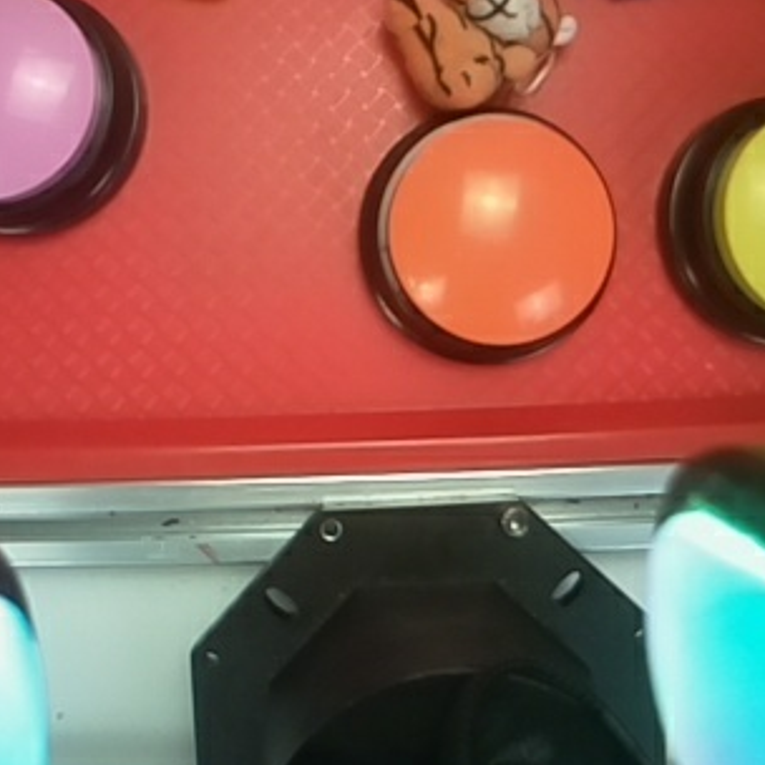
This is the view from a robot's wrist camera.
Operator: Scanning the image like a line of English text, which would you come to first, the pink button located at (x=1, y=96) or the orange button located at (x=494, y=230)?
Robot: the pink button
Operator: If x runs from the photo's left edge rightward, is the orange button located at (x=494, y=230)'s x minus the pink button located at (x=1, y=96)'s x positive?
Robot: yes
